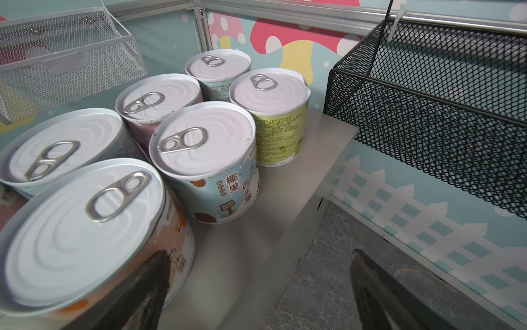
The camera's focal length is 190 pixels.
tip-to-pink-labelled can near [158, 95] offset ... left: 9.2 centimeters, then up: 5.8 centimeters, then forward: 11.8 centimeters
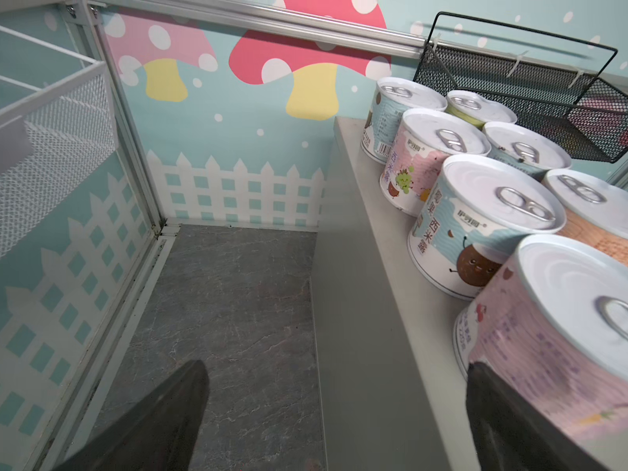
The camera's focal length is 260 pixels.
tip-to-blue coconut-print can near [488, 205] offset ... right: 8.9 centimeters, then up: 3.1 centimeters, then forward: 7.7 centimeters
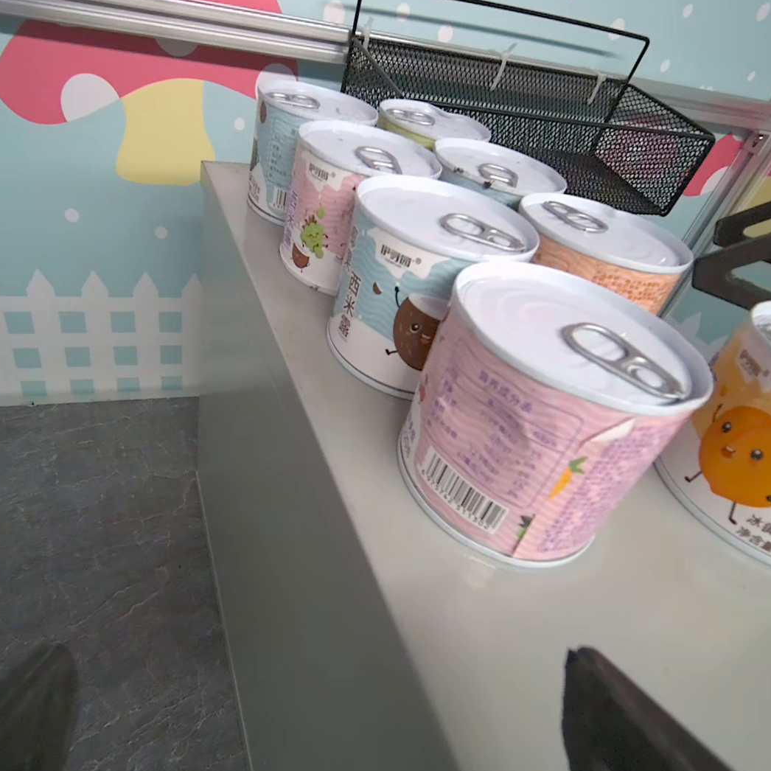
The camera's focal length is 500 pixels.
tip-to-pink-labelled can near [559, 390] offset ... right: 6.0 centimeters, then up: 3.5 centimeters, then forward: 4.6 centimeters
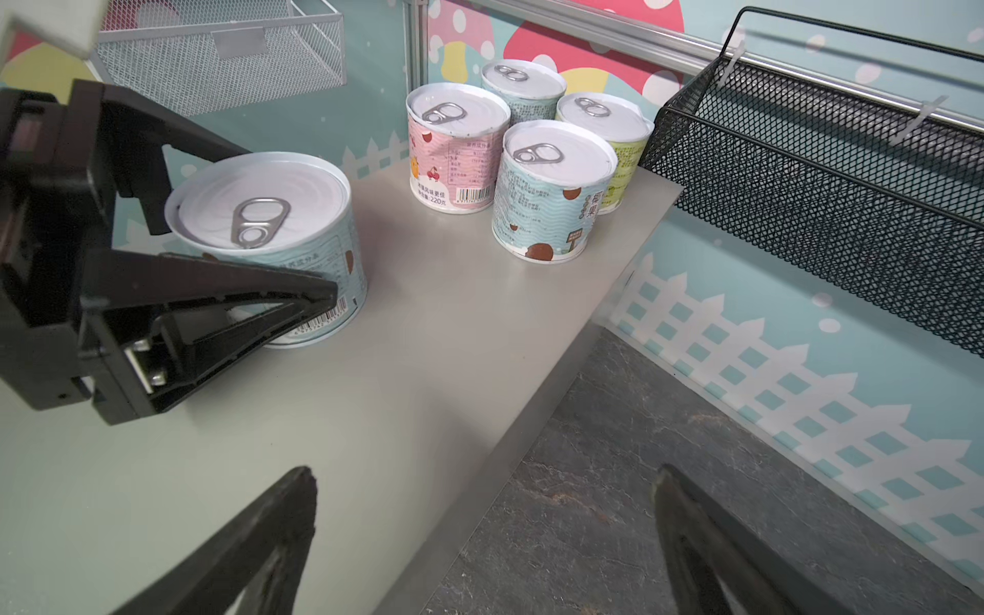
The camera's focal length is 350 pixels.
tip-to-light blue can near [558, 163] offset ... right: 5.0 centimeters, then up: 5.8 centimeters, then forward: 16.7 centimeters
